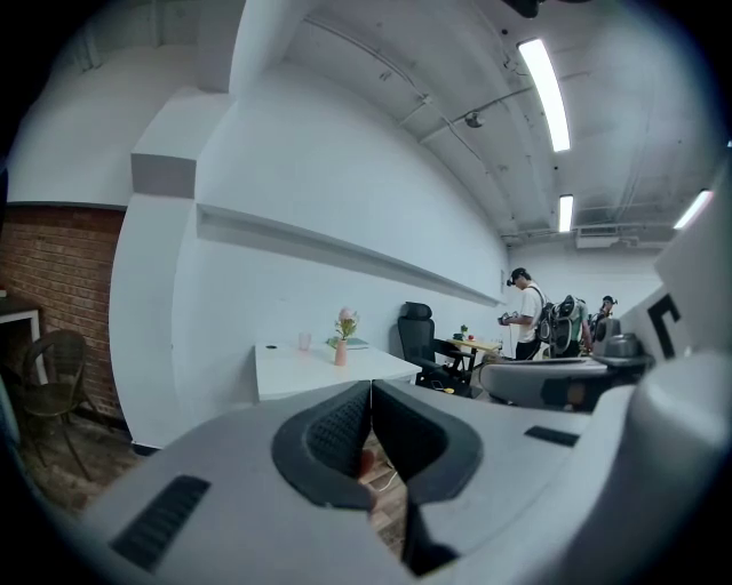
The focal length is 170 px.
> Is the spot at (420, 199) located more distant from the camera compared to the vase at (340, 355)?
yes
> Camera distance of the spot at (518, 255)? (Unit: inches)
157.4 inches
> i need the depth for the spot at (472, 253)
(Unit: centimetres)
247.1 centimetres
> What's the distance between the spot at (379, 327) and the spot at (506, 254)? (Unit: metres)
4.749 metres
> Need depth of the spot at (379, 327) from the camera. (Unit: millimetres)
1526 millimetres
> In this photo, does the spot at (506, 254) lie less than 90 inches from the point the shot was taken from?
no
